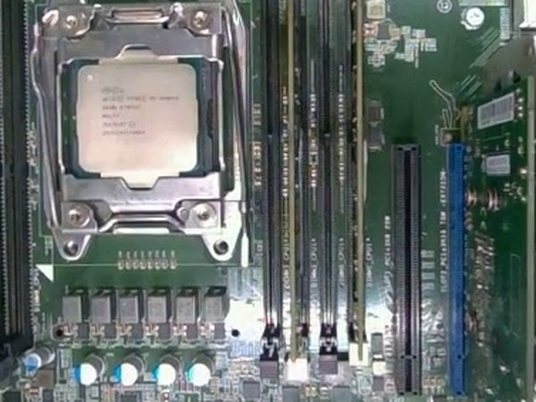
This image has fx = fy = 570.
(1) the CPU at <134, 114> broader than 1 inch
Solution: yes
